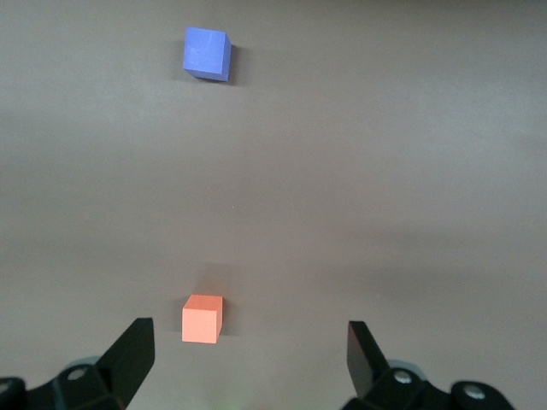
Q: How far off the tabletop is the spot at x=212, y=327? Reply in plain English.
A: The spot at x=212, y=327 is 0.059 meters above the tabletop.
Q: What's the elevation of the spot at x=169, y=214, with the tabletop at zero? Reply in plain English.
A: Relative to the tabletop, the height of the spot at x=169, y=214 is 0.000 meters.
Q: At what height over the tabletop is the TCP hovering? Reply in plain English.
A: The fingertips are 0.434 meters off the tabletop.
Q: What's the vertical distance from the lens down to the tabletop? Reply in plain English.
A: The lens's height over the tabletop is 0.584 meters.
